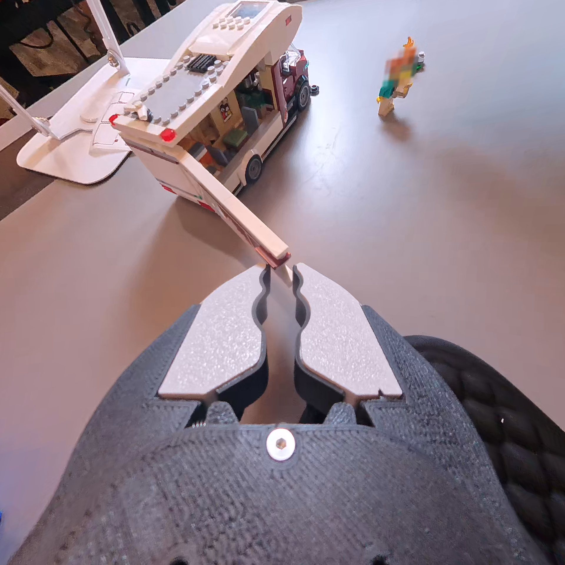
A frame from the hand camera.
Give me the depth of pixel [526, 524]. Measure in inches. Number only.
4.0
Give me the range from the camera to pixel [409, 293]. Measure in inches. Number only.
6.5
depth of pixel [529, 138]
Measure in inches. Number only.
7.7
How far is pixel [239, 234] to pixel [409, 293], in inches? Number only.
4.8
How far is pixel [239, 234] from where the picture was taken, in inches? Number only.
6.0
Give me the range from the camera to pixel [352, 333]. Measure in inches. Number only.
3.2
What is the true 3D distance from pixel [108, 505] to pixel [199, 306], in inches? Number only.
2.4
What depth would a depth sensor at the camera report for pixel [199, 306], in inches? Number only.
3.7
